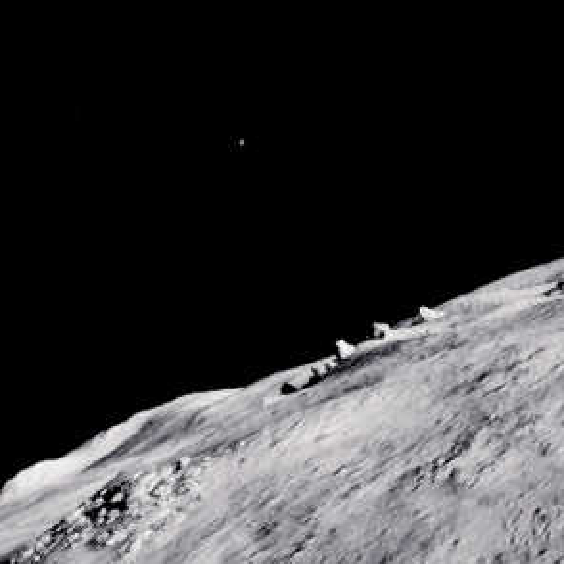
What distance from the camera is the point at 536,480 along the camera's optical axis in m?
21.0

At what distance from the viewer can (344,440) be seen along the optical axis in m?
32.6

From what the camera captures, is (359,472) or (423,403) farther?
(423,403)

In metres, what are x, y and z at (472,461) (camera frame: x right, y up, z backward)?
(7.13, -7.16, -24.54)

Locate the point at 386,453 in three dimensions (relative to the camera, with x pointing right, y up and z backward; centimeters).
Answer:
(467, -823, -2893)

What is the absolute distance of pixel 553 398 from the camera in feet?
93.6

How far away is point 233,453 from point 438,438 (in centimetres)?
1304

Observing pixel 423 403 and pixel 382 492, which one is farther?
pixel 423 403

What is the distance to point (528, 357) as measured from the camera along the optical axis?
37928mm

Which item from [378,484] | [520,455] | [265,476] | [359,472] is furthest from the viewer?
[265,476]

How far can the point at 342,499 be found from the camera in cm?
2529

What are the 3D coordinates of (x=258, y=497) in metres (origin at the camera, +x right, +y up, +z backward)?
(-1.22, -10.74, -29.05)

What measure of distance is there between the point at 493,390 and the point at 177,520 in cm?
1733

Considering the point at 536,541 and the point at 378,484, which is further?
the point at 378,484

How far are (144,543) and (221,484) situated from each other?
5.49 m

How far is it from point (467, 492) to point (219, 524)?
38.0 ft

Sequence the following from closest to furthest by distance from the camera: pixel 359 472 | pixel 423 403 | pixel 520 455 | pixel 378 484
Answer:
pixel 520 455
pixel 378 484
pixel 359 472
pixel 423 403

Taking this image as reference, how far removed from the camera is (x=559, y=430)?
80.5 ft

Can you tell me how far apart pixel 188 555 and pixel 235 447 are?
12.2m

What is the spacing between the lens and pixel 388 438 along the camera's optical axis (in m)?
31.0

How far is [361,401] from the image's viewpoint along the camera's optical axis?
127 feet

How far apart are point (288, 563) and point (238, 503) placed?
841 cm

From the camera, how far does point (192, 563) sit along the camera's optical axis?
2426 centimetres
